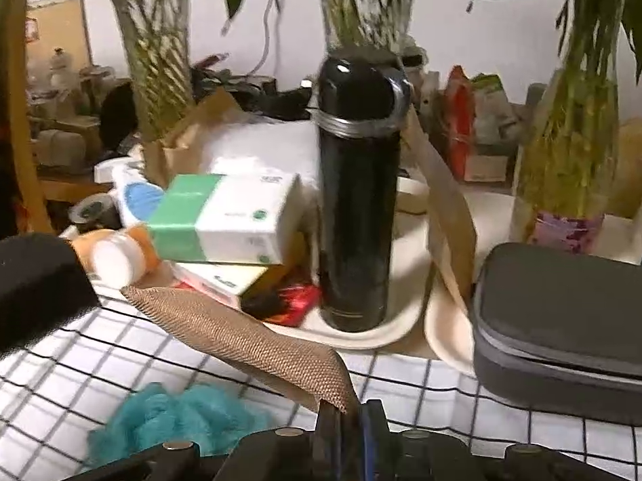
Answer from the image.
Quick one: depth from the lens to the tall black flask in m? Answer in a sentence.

From the look of it, the tall black flask is 0.319 m from the camera.

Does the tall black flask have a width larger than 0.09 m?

No

